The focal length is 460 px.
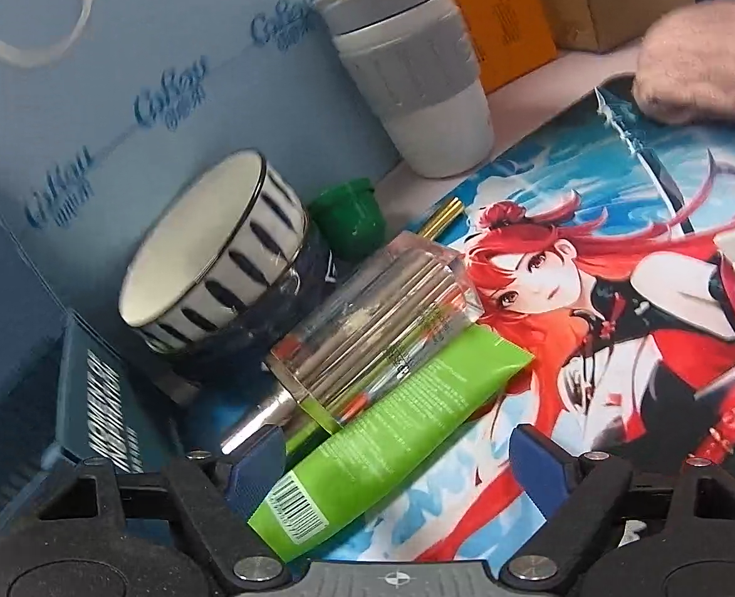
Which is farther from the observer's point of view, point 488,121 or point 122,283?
point 488,121

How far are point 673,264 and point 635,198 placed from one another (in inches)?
2.14

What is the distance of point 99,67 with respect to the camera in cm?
21.2

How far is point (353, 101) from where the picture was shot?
30.6 cm

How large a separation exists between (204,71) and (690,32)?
1.052 ft

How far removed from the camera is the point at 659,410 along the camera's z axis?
13.8cm

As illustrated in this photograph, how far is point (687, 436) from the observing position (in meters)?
0.13

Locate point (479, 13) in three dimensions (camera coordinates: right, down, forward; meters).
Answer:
(0.093, -0.250, 0.346)

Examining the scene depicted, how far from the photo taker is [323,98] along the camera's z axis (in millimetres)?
293

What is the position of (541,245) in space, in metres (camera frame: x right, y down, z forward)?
(0.086, -0.027, 0.221)

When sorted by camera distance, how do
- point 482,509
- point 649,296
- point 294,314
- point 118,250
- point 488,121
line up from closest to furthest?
1. point 482,509
2. point 649,296
3. point 294,314
4. point 118,250
5. point 488,121

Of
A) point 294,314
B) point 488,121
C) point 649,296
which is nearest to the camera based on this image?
point 649,296

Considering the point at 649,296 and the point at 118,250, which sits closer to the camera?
the point at 649,296

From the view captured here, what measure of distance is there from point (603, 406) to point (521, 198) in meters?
0.14

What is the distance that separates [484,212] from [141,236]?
204 mm

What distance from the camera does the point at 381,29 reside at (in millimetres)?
236

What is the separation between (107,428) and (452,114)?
25.3 centimetres

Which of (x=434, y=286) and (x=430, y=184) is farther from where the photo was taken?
(x=430, y=184)

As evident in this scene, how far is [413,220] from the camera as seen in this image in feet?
0.95

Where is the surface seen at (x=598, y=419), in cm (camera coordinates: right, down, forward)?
(8.2, 4.2, 14.8)

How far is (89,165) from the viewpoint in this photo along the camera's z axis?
228mm

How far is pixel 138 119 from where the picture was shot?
9.28 inches

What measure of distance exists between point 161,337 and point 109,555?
15.8 cm
